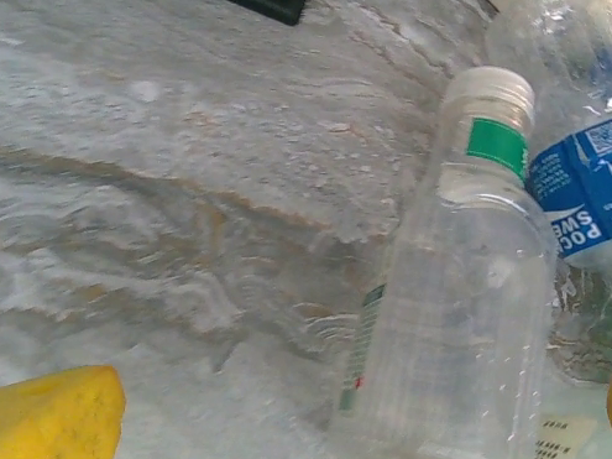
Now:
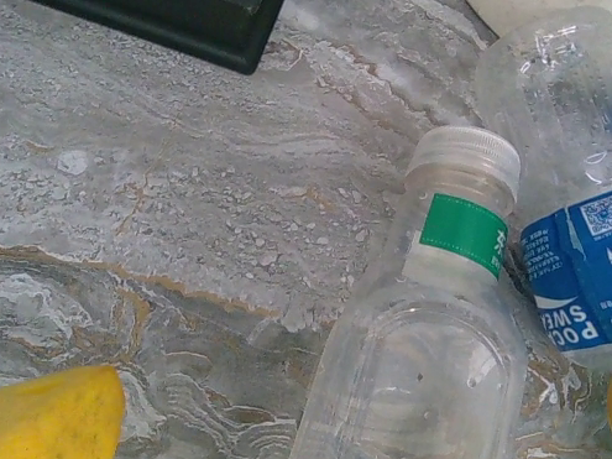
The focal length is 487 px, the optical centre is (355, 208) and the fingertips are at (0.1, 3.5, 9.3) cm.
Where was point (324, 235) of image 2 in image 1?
[366, 164]
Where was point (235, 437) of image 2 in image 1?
[303, 329]
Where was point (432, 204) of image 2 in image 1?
[472, 125]
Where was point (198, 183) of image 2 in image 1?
[256, 115]
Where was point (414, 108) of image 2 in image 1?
[433, 63]
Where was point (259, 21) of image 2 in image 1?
out of view
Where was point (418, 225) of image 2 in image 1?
[462, 142]
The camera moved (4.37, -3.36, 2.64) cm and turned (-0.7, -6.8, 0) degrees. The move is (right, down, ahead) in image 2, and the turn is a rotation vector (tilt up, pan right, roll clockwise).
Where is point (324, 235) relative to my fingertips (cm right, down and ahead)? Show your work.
In image 1: (366, 164)
Lens distortion: small
Without the rotation = (366, 164) rotated by (0.7, 6.8, 0) degrees = (424, 158)
Disparity in x = 424 − 324 = 100 px
Pixels from centre = 424 − 355 = 69 px
Depth = (focal length × move right − pixels from centre × move ahead) ÷ disparity = (487 × 4.37 − 69 × 2.64) ÷ 100 = (2128.19 − 182.16) ÷ 100 = 1946.03 ÷ 100 = 19.5 cm
Right of the camera = (x − centre x) × depth ÷ focal length = (324 − 355) × 19.5 ÷ 487 = -1.2 cm
Down from the camera = (y − centre y) × depth ÷ focal length = (235 − 208) × 19.5 ÷ 487 = 1.1 cm
Offset = (right, down, depth) − fingertips = (-1.2, 1.1, 19.5) − (0.1, 3.5, 9.3) = (-1.3, -2.4, 10.2) cm
Would closing now pinch that exact spot? no
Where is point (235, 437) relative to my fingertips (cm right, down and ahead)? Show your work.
In image 1: (303, 329)
Lens distortion: small
Without the rotation = (303, 329) rotated by (0.7, 6.8, 0) degrees = (361, 322)
Disparity in x = 361 − 235 = 126 px
Pixels from centre = 361 − 355 = 6 px
Depth = (focal length × move right − pixels from centre × move ahead) ÷ disparity = (487 × 4.37 − 6 × 2.64) ÷ 126 = (2128.19 − 15.84) ÷ 126 = 2112.35 ÷ 126 = 16.8 cm
Right of the camera = (x − centre x) × depth ÷ focal length = (235 − 355) × 16.8 ÷ 487 = -4.1 cm
Down from the camera = (y − centre y) × depth ÷ focal length = (437 − 208) × 16.8 ÷ 487 = 7.9 cm
Offset = (right, down, depth) − fingertips = (-4.1, 7.9, 16.8) − (0.1, 3.5, 9.3) = (-4.2, 4.4, 7.5) cm
Would closing now pinch that exact spot? no
